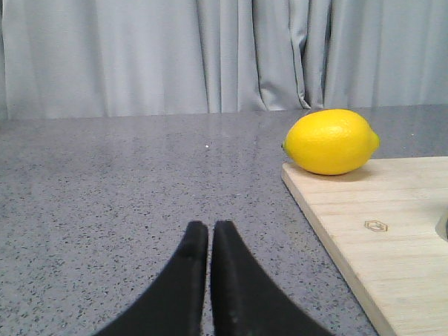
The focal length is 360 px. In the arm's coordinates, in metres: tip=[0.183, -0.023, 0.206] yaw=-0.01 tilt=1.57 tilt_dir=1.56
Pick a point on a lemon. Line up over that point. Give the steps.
Lemon: at (331, 142)
Where the gripper would land: below the picture
Error right in the picture ≈ 0.116 m
Error up in the picture ≈ 0.225 m
Picture right, in the arm's axes = (cos(yaw), sin(yaw)) = (cos(-0.01), sin(-0.01)) = (1.000, -0.010)
Picture up, in the arm's axes = (-sin(yaw), cos(yaw)) = (0.010, 1.000)
Move = error right × picture right + error up × picture up = 0.116 × (1.000, -0.010) + 0.225 × (0.010, 1.000) = (0.118, 0.224) m
New position = tip + move = (0.183, -0.023) + (0.118, 0.224) = (0.301, 0.201) m
Distance to move = √(0.118² + 0.224²) = 0.253 m
Lined up before the move (within 0.02 m)? 0.253 ≥ 0.02, so no
